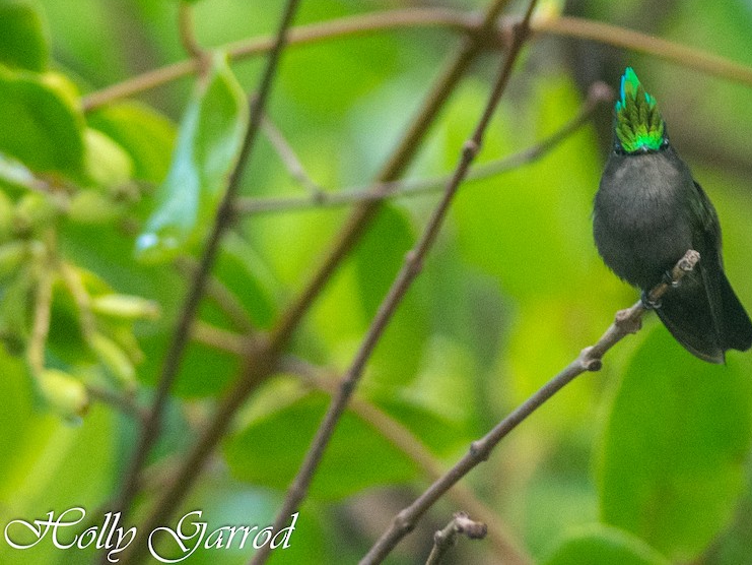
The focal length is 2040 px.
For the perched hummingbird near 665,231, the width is 2.7cm.
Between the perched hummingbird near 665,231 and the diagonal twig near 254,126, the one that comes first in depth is the perched hummingbird.
